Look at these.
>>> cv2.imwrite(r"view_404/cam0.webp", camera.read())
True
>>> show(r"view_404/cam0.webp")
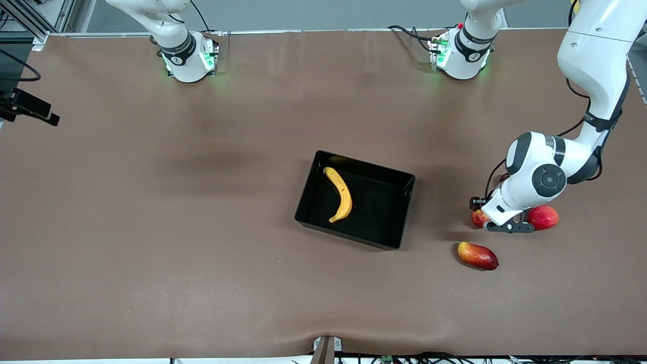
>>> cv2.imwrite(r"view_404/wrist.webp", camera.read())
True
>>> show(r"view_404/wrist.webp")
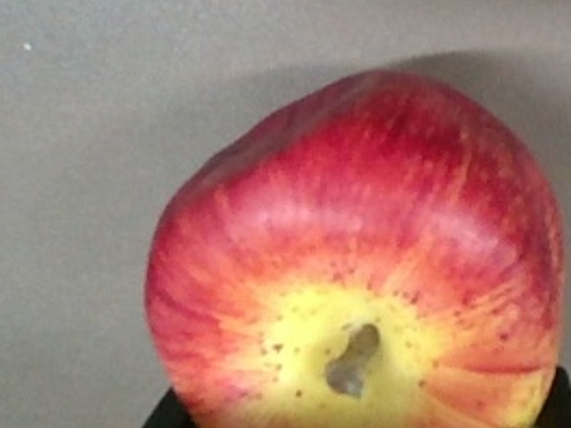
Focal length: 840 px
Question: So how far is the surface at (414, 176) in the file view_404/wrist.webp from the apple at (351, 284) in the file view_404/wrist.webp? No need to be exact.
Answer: around 17 mm

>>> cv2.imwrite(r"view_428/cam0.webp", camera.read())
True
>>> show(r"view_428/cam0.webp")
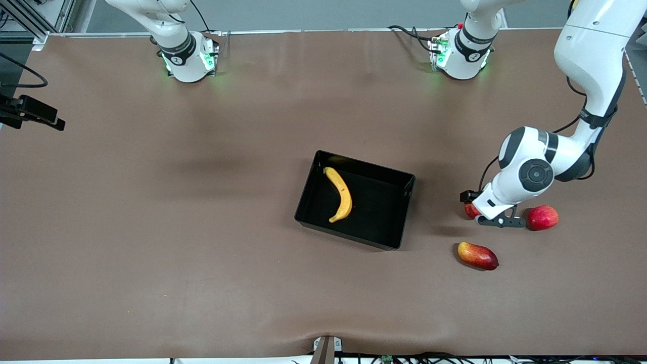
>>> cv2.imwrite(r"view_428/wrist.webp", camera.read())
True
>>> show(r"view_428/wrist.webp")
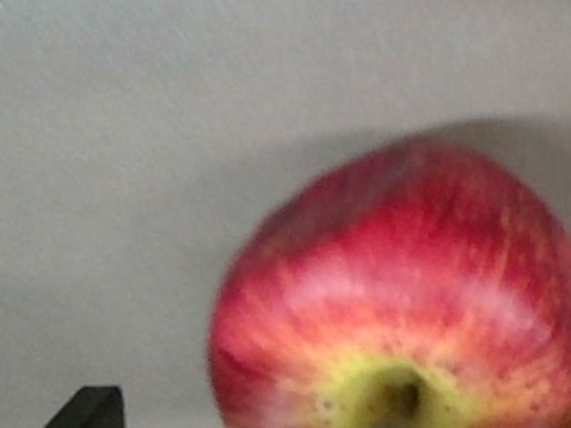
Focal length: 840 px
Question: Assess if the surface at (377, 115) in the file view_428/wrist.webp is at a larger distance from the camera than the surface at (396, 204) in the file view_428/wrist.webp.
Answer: yes

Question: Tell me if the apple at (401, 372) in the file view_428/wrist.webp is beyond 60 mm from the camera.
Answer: yes

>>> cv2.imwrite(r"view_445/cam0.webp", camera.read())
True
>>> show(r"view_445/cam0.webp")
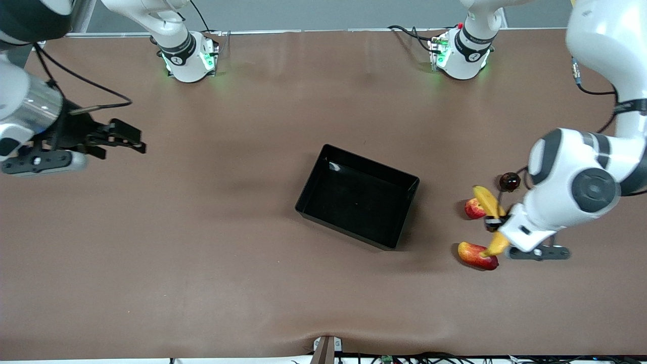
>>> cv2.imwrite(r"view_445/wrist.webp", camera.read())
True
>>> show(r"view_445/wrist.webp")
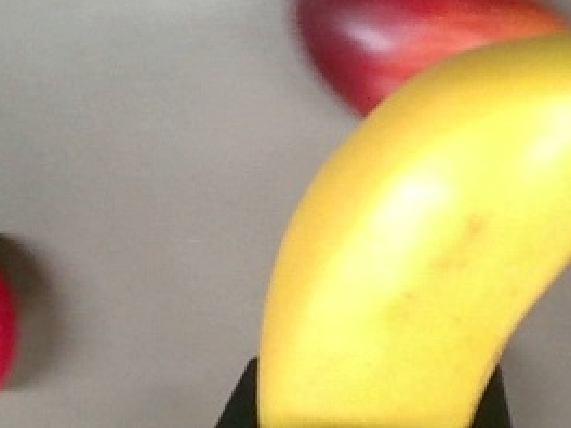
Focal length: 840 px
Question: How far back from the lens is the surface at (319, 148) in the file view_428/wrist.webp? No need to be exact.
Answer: around 192 mm

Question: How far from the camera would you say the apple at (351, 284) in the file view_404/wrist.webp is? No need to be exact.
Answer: around 119 mm

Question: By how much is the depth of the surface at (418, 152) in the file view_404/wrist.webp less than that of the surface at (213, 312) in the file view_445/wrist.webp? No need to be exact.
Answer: 265 mm

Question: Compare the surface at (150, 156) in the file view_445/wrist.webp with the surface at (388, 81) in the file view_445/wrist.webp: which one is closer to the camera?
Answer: the surface at (388, 81) in the file view_445/wrist.webp

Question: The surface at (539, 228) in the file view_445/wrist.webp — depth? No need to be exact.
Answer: around 112 mm

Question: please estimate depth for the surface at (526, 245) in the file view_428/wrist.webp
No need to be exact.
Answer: around 136 mm

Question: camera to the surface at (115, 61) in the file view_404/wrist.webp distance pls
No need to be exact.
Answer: around 184 mm

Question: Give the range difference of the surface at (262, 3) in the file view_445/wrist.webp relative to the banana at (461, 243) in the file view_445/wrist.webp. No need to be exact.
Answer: around 224 mm

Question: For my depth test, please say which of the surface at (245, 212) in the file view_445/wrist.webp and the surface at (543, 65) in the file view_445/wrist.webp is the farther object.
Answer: the surface at (245, 212) in the file view_445/wrist.webp

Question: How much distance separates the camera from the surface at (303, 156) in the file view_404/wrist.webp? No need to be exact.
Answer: around 120 mm

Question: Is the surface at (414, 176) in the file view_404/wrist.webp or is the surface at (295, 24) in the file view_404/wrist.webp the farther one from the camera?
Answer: the surface at (295, 24) in the file view_404/wrist.webp

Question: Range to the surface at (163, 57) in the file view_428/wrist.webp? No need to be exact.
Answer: around 194 mm

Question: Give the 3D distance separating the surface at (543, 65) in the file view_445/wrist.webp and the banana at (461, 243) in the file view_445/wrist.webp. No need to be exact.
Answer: around 27 mm

